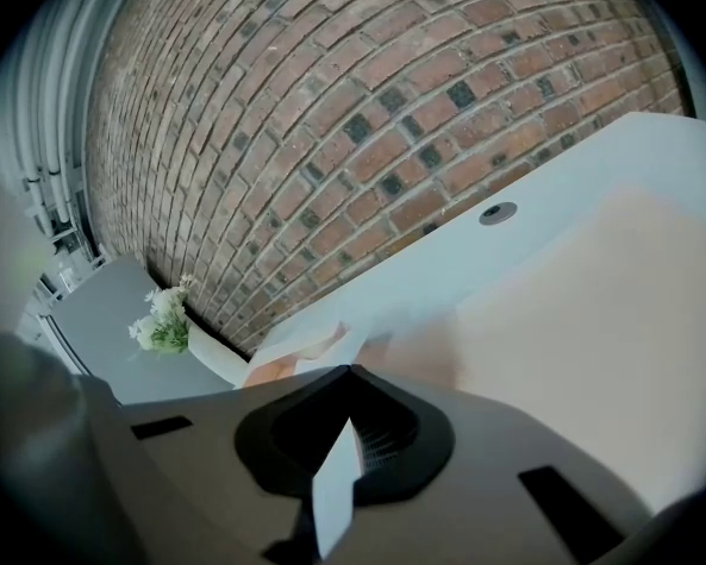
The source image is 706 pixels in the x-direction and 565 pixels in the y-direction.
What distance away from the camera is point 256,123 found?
267mm

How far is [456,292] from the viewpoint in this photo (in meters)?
0.184

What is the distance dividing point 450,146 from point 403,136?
3.35 inches

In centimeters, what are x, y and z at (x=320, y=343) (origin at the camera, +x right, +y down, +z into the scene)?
(-3.7, 7.0, 20.0)

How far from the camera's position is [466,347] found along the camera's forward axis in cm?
13.0

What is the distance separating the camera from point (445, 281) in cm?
21.0

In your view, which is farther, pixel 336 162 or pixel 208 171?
pixel 208 171

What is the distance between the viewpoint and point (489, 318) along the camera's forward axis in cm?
13.2

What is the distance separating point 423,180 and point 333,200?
17.6 centimetres

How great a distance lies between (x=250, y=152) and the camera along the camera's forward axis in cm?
30.6

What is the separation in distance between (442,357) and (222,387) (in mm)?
951

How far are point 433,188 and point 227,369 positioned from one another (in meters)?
0.612

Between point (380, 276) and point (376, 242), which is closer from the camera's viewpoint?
point (380, 276)

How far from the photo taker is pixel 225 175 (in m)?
0.342

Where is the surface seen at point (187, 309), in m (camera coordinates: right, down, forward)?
(-0.927, 0.156, 0.793)

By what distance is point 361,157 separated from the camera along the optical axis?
287 millimetres

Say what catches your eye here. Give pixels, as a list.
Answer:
- folder (588, 301)
- paper (335, 482)
